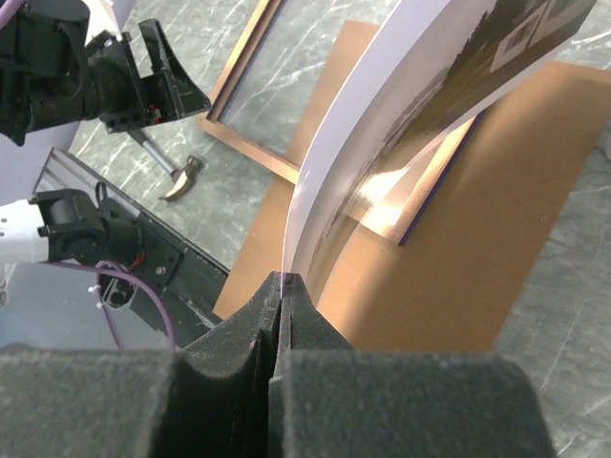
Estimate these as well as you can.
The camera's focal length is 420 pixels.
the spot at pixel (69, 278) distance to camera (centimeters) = 68.5
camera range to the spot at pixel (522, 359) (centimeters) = 37.7
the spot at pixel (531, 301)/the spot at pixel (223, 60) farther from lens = spot at pixel (223, 60)
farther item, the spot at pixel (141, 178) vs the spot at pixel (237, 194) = spot at pixel (141, 178)
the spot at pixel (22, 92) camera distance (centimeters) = 33.3
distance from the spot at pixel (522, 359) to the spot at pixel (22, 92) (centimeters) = 49.0
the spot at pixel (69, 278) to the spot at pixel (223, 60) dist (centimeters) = 43.7
